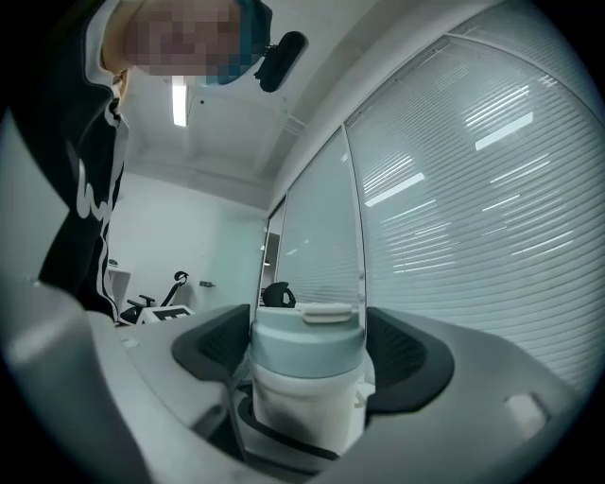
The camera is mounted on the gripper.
Query: What distance separates point x=280, y=197 from the camera in cm? Leave out the unit.
Result: 218
Query: depth from camera for point x=369, y=233
In cm, please. Leave out the unit.
Result: 63
Query: Find the distance between point x=185, y=201 and the camera. In cm, please. Leave out the unit.
Result: 206
Query: How long would a straight line from point x=420, y=260 to point x=369, y=233 be in cm? Leave out the unit.
Result: 26
Query: How much distance separates the camera from point x=318, y=208 in cm? Leave out the unit.
Result: 110
Query: Nearer to camera: point x=326, y=166, or point x=420, y=260?
Result: point x=420, y=260
